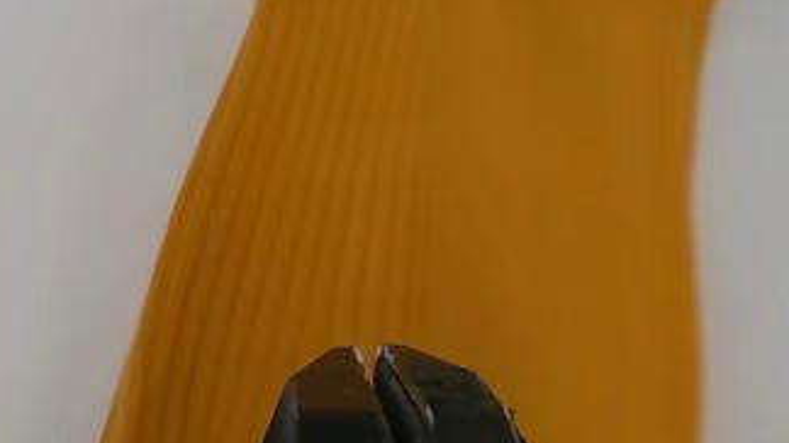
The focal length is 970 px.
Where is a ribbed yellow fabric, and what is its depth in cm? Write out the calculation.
Pixel: (444, 159)
Opposite edges: (206, 133), (687, 188)
Size in pixels = sqrt((687 - 206)**2 + (188 - 133)**2) = 484 px
Real size ~ 7.6 cm
Distance from the camera = focal length * real size / size in pixels = 970 * 7.6 / 484 = 15.2 cm
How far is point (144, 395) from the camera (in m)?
0.13
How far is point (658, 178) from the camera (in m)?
0.15
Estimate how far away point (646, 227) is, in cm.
14.4
